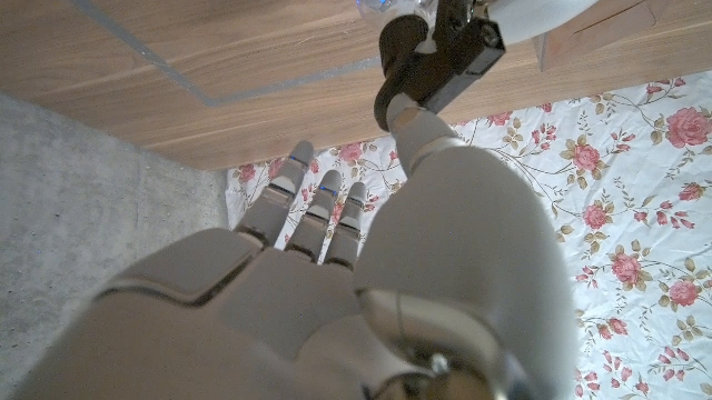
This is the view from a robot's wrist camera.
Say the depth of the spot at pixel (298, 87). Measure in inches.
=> It's 16.1in away.
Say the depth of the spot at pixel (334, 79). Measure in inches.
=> It's 15.9in away.
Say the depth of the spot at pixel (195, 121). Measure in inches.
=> It's 18.1in away.
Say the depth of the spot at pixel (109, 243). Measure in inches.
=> It's 17.6in away.
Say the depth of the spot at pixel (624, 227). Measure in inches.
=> It's 21.3in away.
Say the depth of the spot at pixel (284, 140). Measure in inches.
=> It's 22.6in away.
